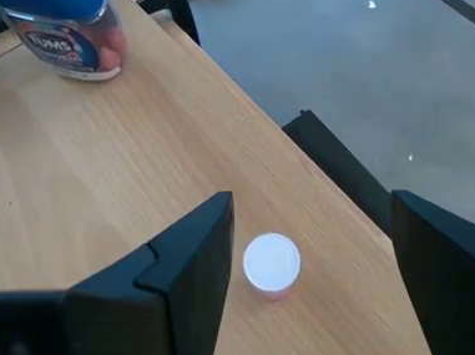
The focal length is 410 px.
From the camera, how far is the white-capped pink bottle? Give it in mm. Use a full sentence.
The white-capped pink bottle sits 185 millimeters from the camera.
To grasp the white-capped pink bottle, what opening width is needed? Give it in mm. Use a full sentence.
The estimated width of the white-capped pink bottle is 28 millimeters.
